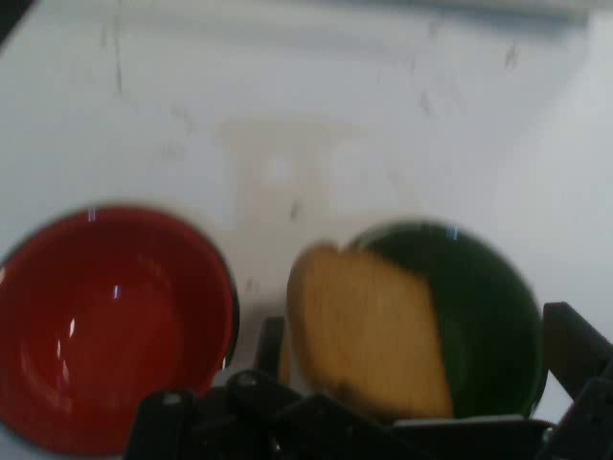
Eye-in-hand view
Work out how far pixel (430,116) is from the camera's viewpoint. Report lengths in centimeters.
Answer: 43.5
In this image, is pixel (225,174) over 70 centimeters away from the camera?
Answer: No.
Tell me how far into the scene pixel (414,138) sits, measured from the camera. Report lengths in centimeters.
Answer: 42.3
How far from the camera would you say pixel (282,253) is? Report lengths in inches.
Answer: 14.4
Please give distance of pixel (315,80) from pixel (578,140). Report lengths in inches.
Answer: 8.3
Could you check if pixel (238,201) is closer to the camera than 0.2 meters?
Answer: No.
